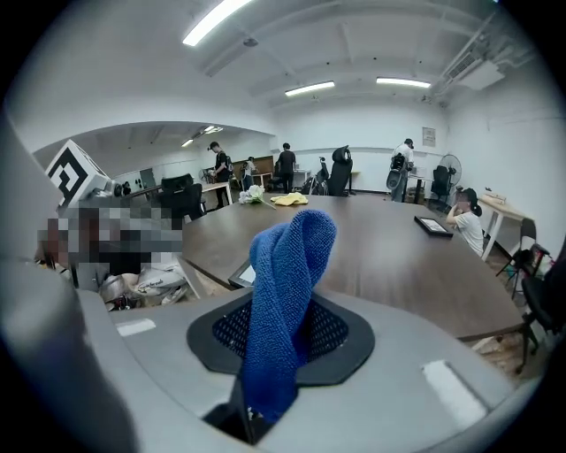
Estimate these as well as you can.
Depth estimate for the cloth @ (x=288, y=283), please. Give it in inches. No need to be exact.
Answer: Roughly 3 in
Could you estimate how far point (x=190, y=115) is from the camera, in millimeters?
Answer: Roughly 2053 mm
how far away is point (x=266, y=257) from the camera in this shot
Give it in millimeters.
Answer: Roughly 91 mm
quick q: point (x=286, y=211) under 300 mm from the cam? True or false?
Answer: False
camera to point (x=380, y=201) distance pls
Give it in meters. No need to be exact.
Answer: Roughly 0.70 m
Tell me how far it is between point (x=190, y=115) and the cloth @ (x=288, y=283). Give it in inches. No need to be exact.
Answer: Roughly 143 in
